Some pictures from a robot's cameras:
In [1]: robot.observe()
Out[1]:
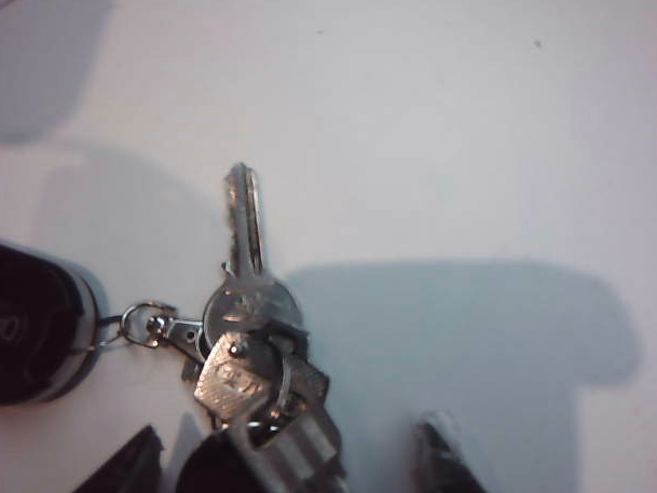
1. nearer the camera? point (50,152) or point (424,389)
point (424,389)
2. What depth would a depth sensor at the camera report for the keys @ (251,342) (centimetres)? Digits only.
11.1
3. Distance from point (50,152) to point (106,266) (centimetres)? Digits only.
4.2
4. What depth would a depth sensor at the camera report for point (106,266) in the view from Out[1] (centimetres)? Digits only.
13.2
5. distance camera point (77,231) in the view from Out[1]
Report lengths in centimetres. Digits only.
13.7
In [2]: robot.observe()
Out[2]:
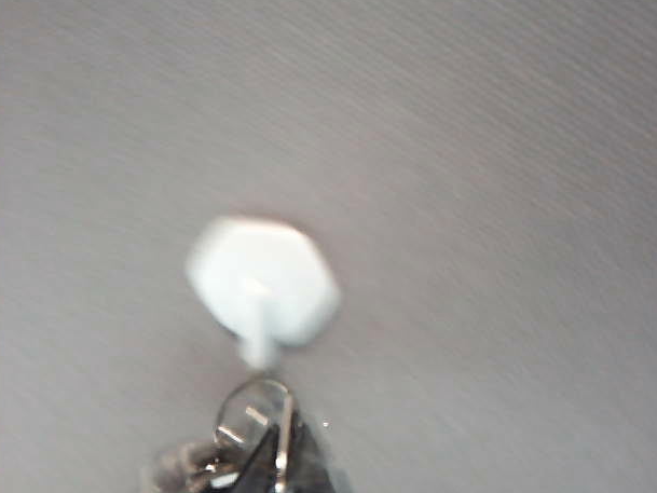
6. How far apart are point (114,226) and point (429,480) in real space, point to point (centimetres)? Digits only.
10.0
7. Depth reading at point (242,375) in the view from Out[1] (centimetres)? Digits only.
10.8
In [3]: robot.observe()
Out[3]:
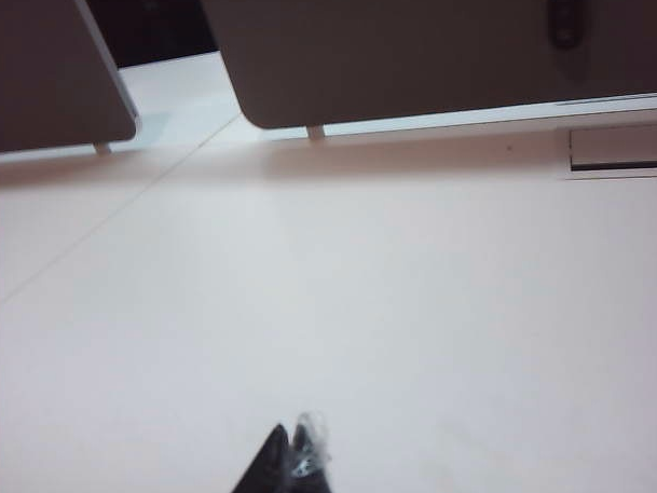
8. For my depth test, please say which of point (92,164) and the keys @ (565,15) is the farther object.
point (92,164)
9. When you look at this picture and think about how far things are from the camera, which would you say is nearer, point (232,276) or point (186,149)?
point (232,276)
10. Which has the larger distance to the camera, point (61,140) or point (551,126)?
point (61,140)
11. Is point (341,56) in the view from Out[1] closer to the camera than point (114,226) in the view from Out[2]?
no
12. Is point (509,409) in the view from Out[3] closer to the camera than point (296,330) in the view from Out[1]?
no
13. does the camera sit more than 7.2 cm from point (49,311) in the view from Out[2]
yes
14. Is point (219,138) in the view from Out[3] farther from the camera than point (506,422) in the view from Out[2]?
yes
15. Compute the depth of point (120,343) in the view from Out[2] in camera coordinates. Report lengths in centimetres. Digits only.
12.1
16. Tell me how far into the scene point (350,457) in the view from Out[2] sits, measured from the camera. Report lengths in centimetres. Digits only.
12.0
